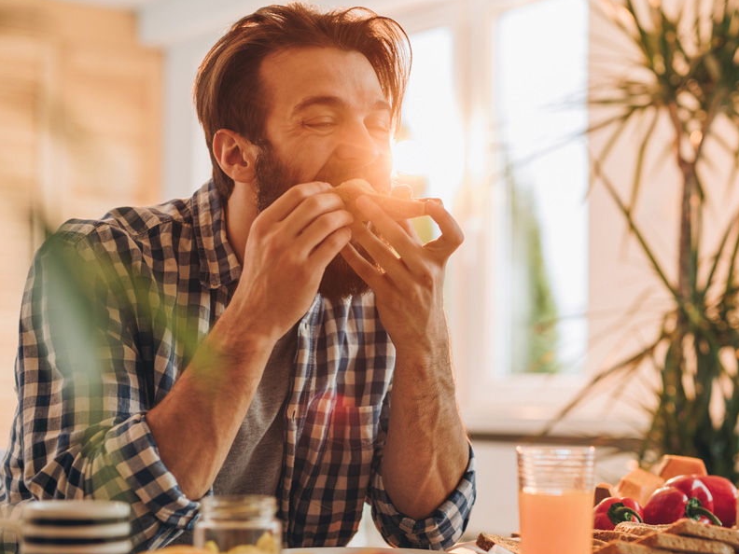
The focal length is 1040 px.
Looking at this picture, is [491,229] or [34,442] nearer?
[34,442]

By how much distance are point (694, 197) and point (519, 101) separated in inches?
46.5

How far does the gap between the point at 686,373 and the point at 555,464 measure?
1620 millimetres

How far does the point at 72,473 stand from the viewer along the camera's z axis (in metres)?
1.17

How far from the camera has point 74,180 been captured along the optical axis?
21 centimetres

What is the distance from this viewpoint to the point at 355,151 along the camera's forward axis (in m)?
1.62

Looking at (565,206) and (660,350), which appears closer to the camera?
(660,350)

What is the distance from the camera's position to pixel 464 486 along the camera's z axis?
4.66 ft

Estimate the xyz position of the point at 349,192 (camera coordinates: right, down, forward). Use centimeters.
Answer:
(-3, -12, 149)

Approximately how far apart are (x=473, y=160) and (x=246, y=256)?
9.14 feet

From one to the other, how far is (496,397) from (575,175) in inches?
35.2

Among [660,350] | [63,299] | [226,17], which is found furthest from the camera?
[226,17]

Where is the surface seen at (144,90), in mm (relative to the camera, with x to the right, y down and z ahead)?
(-1181, -975, 5454)

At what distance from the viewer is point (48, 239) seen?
21 centimetres

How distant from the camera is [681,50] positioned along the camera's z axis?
92.8 inches

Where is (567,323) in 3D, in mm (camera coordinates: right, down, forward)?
(718, 167, 3752)

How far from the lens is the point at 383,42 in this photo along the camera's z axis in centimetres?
179

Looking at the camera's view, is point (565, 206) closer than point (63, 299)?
No

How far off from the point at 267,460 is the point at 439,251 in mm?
400

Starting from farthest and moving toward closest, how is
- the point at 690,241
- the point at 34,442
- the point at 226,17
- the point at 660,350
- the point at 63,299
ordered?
the point at 226,17, the point at 660,350, the point at 690,241, the point at 34,442, the point at 63,299

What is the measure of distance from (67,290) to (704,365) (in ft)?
7.29

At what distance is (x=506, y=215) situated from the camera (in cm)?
400

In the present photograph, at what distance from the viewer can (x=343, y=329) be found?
5.33ft
